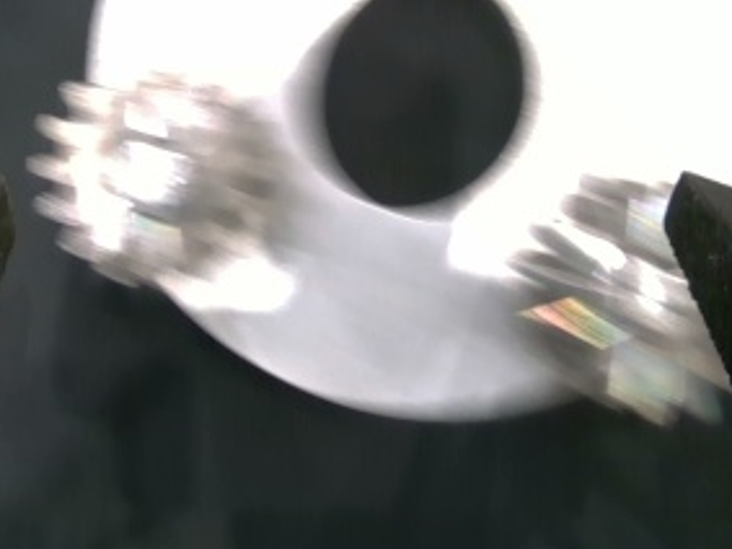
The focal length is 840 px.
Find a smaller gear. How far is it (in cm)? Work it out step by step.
Pixel: (156, 169)
Edges: (144, 79), (163, 285)
Apparent size = sqrt((163 - 144)^2 + (285 - 79)^2) = 207 px
Physical size: about 3.9 cm
Distance from the camera = focal length * physical size / apparent size = 840 * 3.9 / 207 = 15.8 cm
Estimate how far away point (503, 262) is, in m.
0.174
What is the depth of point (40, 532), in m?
0.204
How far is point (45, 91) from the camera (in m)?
0.189
